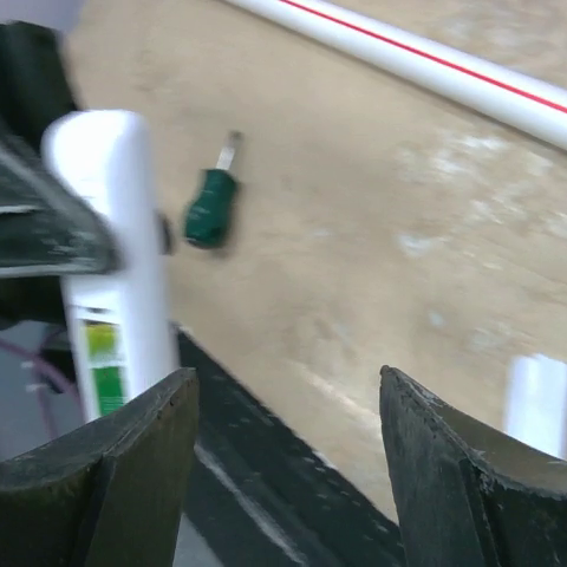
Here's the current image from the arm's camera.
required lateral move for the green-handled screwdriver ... left
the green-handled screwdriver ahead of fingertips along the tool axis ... 21.7 centimeters
